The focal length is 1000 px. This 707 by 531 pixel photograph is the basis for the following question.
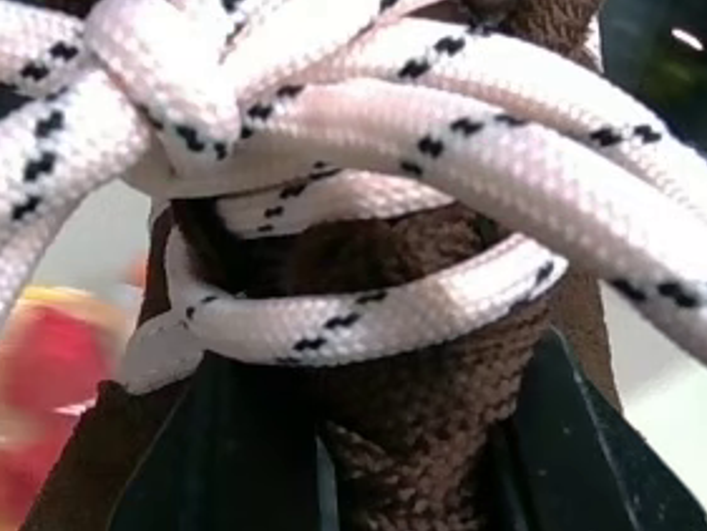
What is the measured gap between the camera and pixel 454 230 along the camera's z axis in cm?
6.9

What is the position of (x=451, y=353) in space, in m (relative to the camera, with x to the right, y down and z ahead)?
(0.007, 0.006, 0.068)

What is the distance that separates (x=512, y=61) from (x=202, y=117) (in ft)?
0.067

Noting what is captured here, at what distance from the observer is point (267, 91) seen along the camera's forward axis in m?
0.063

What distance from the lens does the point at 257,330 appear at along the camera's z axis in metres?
0.067

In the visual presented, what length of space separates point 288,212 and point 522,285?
0.017 m

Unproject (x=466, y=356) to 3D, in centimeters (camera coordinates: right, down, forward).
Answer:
(0.8, 0.6, 6.8)

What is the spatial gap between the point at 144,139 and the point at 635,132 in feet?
0.102

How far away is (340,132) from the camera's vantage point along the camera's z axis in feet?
0.201

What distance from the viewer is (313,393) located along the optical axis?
0.225 feet

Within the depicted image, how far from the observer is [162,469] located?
64 millimetres

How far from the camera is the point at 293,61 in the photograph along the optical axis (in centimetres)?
6.3

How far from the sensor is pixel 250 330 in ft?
0.219

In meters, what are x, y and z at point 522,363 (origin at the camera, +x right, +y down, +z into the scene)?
(0.012, 0.007, 0.070)

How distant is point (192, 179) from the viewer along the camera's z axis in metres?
0.066

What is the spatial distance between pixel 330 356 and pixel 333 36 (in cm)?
2.1

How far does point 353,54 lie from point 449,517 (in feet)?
0.103

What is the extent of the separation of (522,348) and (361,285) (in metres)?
0.012
